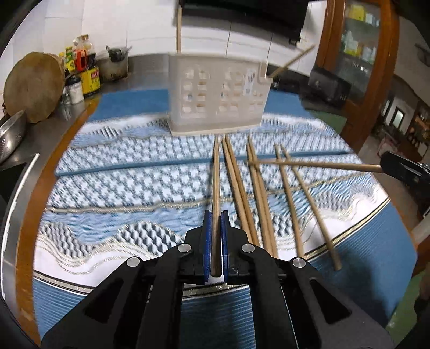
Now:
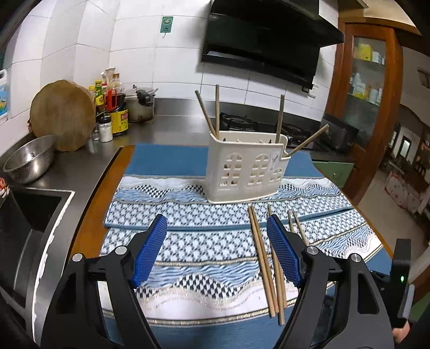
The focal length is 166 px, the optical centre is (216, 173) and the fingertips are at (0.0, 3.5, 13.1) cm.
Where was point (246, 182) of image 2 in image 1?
[217, 106]
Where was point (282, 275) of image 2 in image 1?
[271, 223]
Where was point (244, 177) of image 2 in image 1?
[213, 100]
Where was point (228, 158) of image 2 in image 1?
[189, 73]
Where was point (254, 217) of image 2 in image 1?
[228, 148]
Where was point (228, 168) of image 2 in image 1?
[190, 87]
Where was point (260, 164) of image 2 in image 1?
[232, 84]
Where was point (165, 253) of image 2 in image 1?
[108, 196]
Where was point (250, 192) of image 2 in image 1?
[223, 121]
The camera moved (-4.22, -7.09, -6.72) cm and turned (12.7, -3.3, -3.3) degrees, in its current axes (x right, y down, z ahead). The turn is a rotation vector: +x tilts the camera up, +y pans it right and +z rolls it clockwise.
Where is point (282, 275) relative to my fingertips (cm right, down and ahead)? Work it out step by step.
In image 1: (271, 223)
Lens distortion: too large to triangulate
Depth by eye: about 22.1 cm
Right of the camera: about 10.9 cm
Down from the camera: about 16.8 cm
From the fingertips = (right, down, depth) - fingertips = (10.9, 16.8, 22.1) - (0.0, 3.5, 13.1) = (10.9, 13.3, 9.0) cm
If I closed now, would that point be between the fingertips? no
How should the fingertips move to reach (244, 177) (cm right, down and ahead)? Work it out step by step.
In image 1: (213, 100)
Lens distortion: too large to triangulate
Depth by eye: about 33.8 cm
Right of the camera = (x - centre x) * depth / focal length = (244 - 216) * 33.8 / 166 = 5.7 cm
Down from the camera = (y - centre y) * depth / focal length = (177 - 173) * 33.8 / 166 = 0.8 cm
From the fingertips = (right, down, depth) - fingertips = (5.7, 0.8, 33.8) - (0.0, 3.5, 13.1) = (5.7, -2.7, 20.7) cm
If I closed now, would that point be between the fingertips? no
